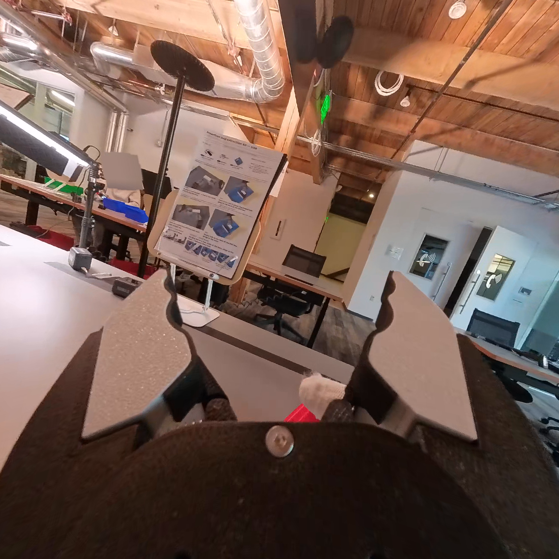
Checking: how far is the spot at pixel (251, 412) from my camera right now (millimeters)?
454 mm
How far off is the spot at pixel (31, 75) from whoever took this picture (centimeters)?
450.7 cm
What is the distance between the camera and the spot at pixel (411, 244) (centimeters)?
445.9 cm
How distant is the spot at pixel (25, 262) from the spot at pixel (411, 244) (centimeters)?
502.3 cm
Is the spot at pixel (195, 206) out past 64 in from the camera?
no
